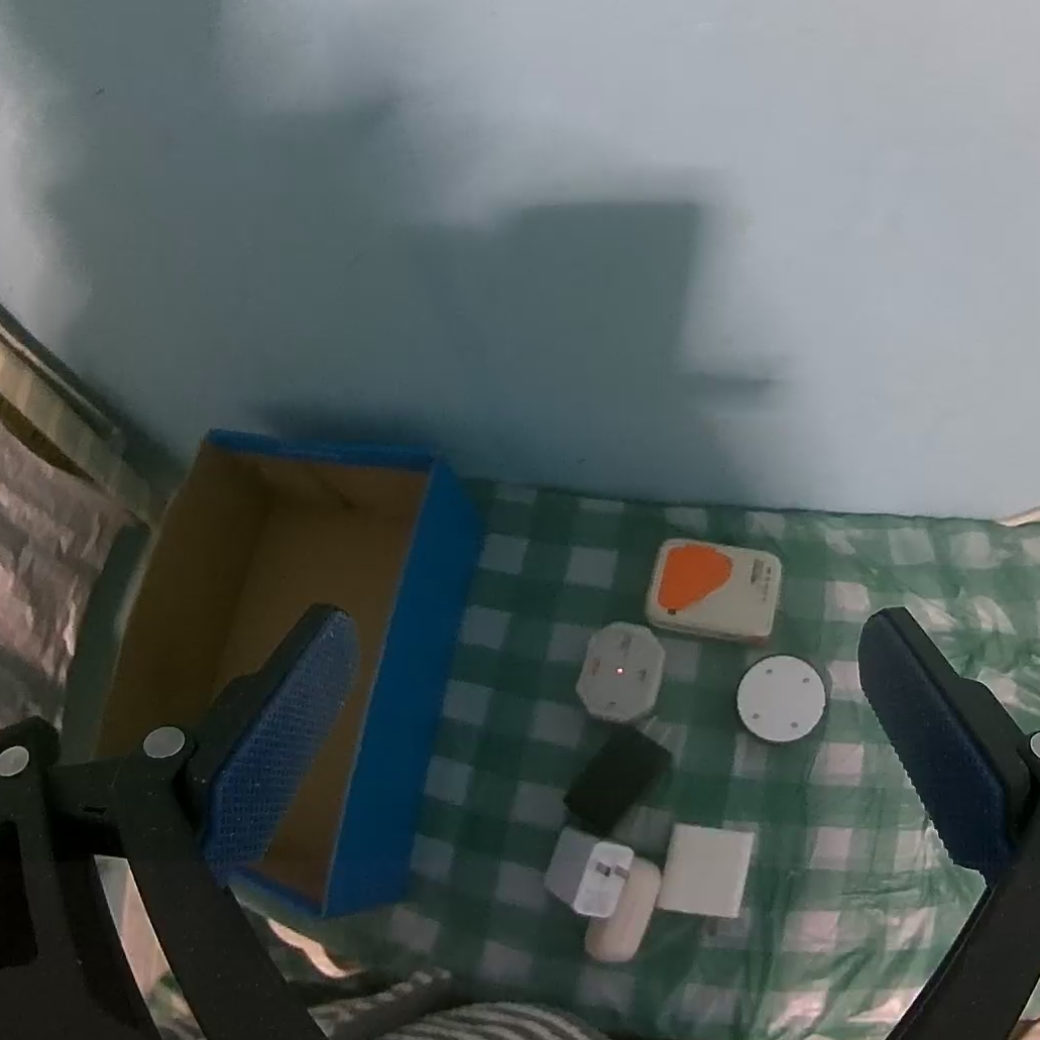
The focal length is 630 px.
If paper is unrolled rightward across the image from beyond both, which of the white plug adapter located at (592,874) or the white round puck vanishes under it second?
The white round puck
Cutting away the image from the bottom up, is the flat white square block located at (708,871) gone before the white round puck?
Yes
